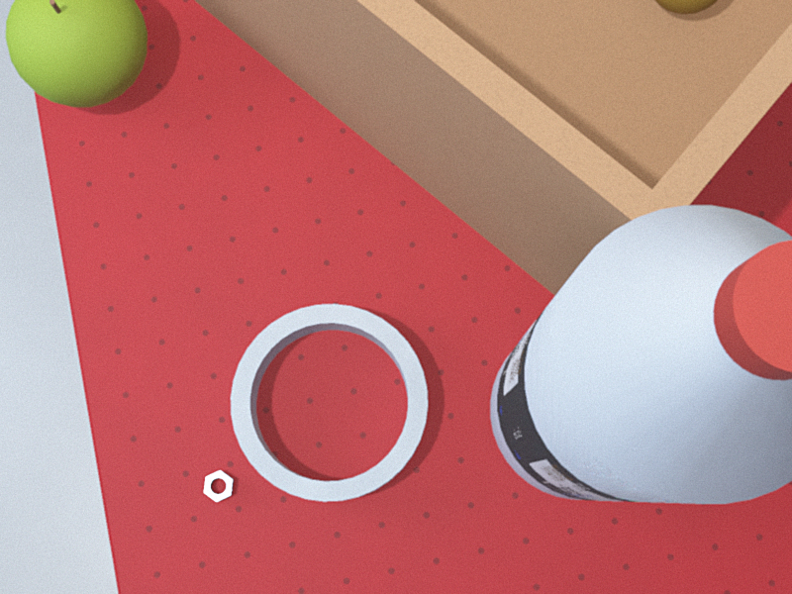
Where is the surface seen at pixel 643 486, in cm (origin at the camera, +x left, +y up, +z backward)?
(-7.1, -5.4, -31.5)

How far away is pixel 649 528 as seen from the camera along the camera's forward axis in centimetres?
54.1

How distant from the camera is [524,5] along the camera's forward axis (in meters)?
0.59

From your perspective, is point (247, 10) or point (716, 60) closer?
point (247, 10)

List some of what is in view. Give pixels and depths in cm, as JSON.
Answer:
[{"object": "bottle", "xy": [659, 366], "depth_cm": 28.4}, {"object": "nut", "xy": [210, 482], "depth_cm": 53.9}]

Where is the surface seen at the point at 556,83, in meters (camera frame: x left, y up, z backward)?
(-0.084, 0.112, -0.578)

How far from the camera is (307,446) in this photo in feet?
1.80

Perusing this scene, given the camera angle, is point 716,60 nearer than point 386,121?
No

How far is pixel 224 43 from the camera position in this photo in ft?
1.92

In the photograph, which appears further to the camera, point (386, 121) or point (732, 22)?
point (732, 22)

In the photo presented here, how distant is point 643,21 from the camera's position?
584mm

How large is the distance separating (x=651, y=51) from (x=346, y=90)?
0.17 m

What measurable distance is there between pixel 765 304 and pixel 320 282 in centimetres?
34.0

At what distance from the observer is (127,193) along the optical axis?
22.51 inches

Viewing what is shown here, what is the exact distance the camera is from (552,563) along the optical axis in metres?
0.54

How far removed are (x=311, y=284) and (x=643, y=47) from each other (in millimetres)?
215

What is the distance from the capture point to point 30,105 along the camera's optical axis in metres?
1.25

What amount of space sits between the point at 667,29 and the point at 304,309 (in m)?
0.24
